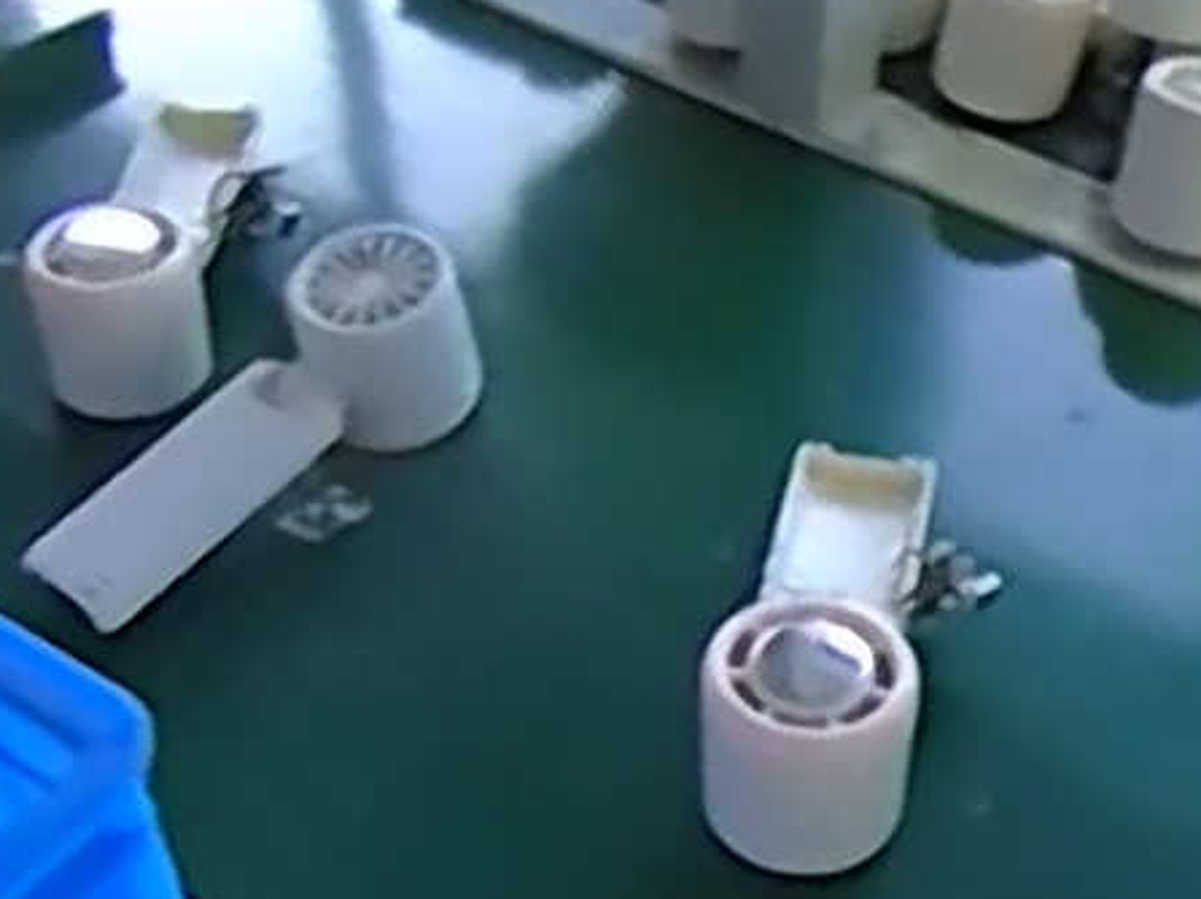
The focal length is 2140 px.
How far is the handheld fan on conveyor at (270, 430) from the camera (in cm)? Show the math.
Edges: (454, 258), (101, 634)
Real size ≈ 16.7 cm
Apparent size = √((454 − 101)² + (634 − 258)²) = 516 px
Depth = focal length × real size / apparent size = 2140 × 16.7 / 516 = 69.3 cm
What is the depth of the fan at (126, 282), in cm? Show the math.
Edges: (165, 103), (100, 421)
Real size ≈ 11.7 cm
Apparent size = √((165 − 100)² + (421 − 103)²) = 325 px
Depth = focal length × real size / apparent size = 2140 × 11.7 / 325 = 77.0 cm
